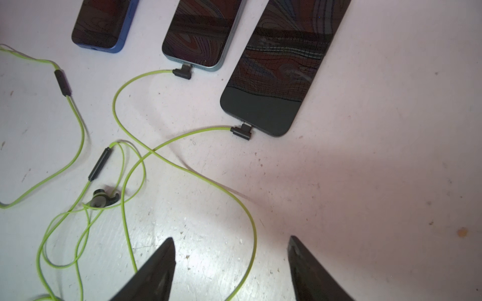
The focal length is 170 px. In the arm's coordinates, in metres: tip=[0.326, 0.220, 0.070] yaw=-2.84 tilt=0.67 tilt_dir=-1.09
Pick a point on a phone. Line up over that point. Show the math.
Phone: at (268, 85)
Going straight down, the gripper lands at: (242, 223)
Gap right in the picture: about 0.025 m
Gap up in the picture: about 0.119 m
Picture right, in the arm's axes = (cos(yaw), sin(yaw)) = (cos(-2.84), sin(-2.84)) = (-0.955, -0.297)
Picture up, in the arm's axes = (-sin(yaw), cos(yaw)) = (0.297, -0.955)
Move = gap right * picture right + gap up * picture up = 0.025 * (-0.955, -0.297) + 0.119 * (0.297, -0.955) = (0.011, -0.121) m
Target = tip + move = (0.326, 0.220) + (0.011, -0.121) = (0.337, 0.099) m
Distance to move = sqrt(0.011^2 + (-0.121)^2) = 0.121 m
Lined up before the move (within 0.02 m)? 0.121 >= 0.02, so no
